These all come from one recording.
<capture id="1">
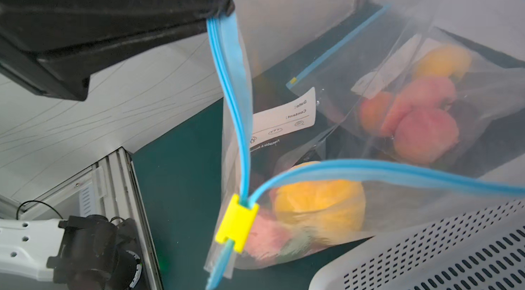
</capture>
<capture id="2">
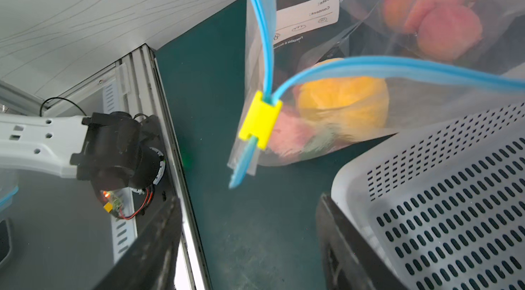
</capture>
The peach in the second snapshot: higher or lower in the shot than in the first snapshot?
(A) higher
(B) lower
A

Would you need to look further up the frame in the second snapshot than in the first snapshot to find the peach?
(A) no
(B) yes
B

